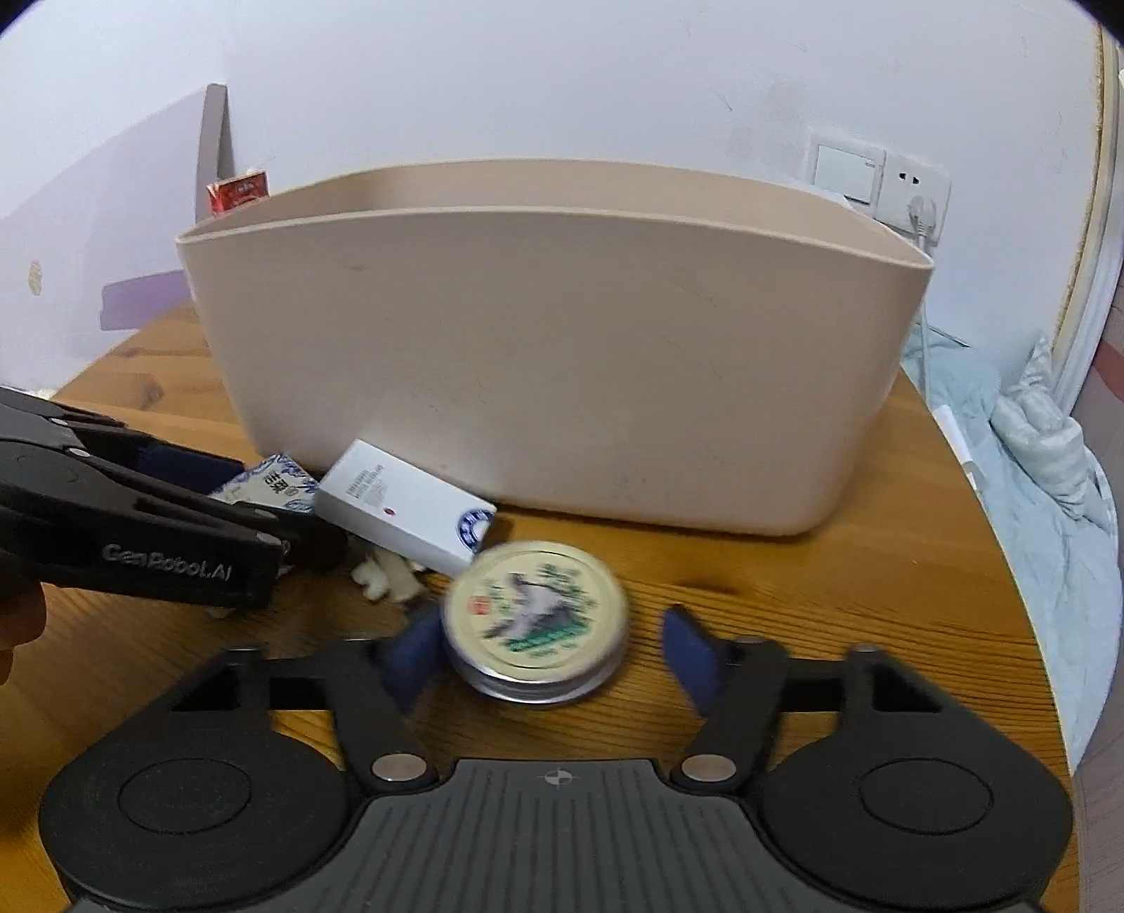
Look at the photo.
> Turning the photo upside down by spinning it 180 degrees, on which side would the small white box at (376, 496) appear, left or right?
right
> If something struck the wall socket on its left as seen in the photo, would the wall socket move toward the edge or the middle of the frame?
the edge
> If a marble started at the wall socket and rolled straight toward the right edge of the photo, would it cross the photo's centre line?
no
